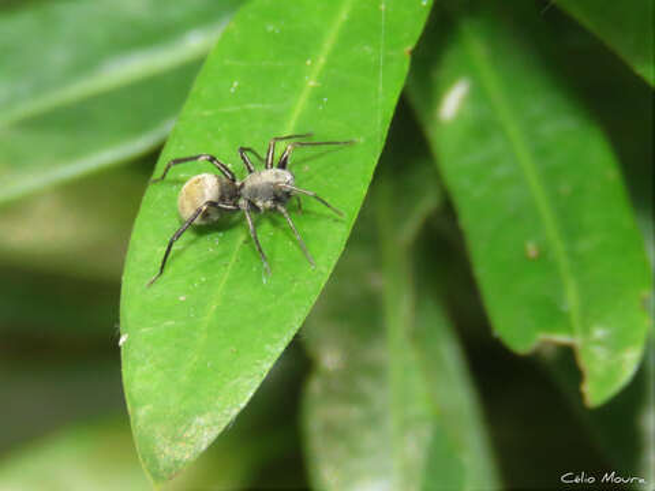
Question: How wide is the spider near (240, 194), for grasping purposes? Tell me briefly.
Answer: About 0.9 cm across.

